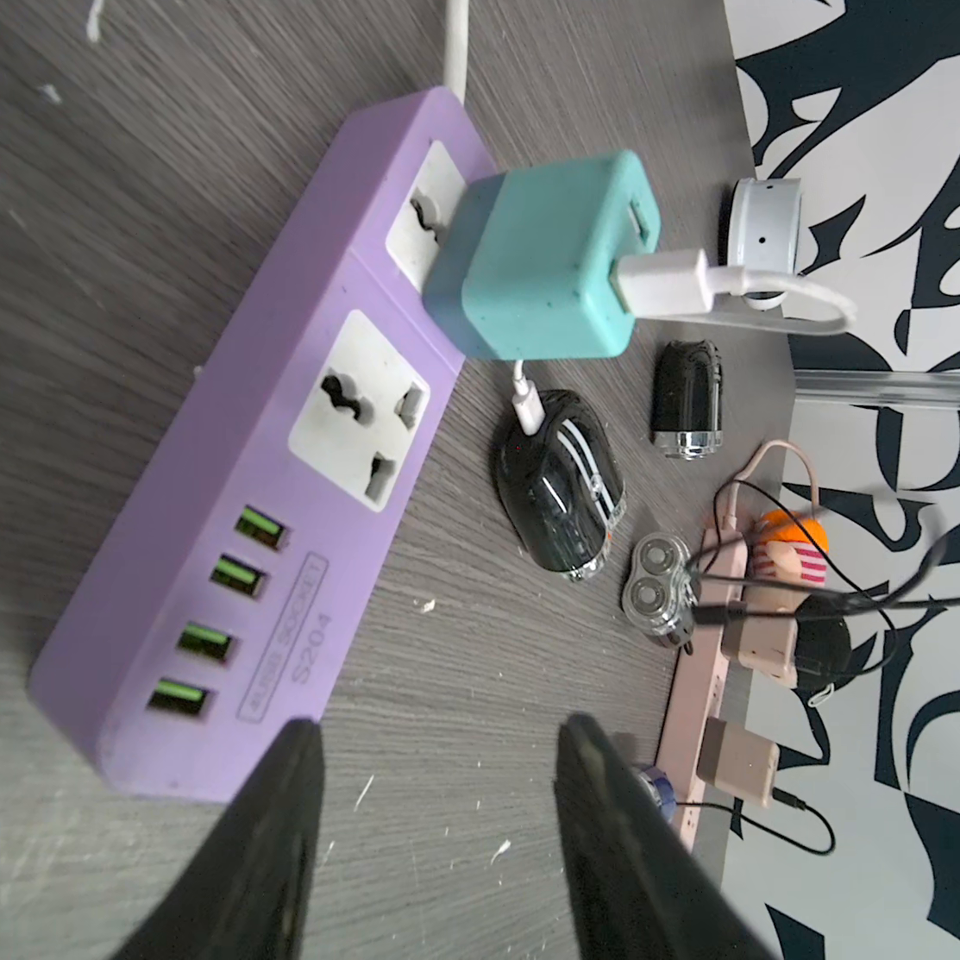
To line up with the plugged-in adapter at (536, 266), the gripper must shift right.
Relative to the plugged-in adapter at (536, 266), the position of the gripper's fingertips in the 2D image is lower.
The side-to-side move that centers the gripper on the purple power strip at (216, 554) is 3.9 centimetres left.
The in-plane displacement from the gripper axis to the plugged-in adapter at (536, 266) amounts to 2.3 centimetres right and 6.0 centimetres up.
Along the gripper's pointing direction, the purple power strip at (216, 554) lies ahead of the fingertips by 2.2 centimetres.
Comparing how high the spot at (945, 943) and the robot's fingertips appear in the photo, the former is lower.
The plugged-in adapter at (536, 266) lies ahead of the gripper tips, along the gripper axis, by 6.3 centimetres.
